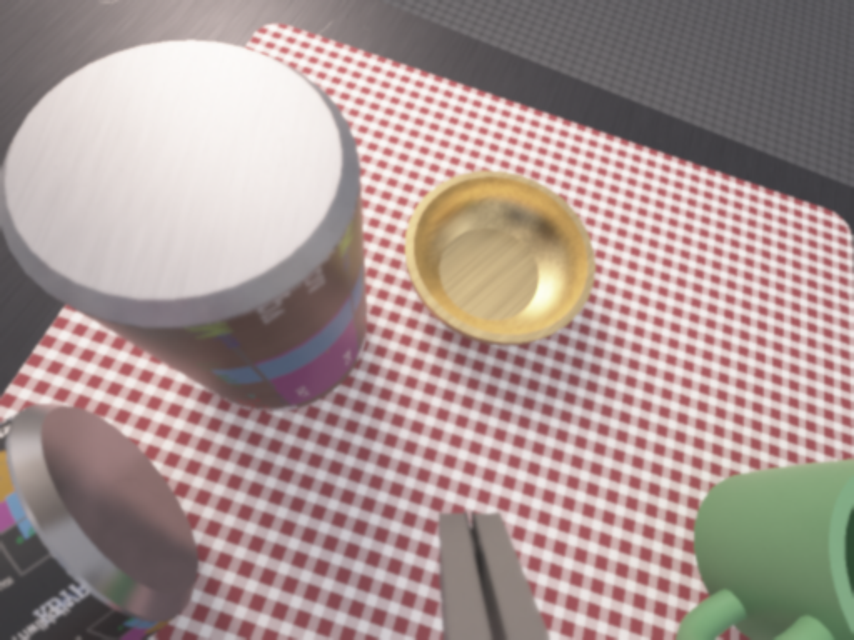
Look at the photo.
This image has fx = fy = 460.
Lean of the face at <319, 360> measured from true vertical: 0°
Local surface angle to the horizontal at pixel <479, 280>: 0°
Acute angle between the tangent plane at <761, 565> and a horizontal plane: 88°
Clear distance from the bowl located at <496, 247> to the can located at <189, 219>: 1.9 centimetres
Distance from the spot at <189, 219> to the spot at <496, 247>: 15.1 centimetres
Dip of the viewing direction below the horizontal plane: 69°
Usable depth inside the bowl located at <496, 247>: 2.1 centimetres
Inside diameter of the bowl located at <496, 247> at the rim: 7.5 centimetres
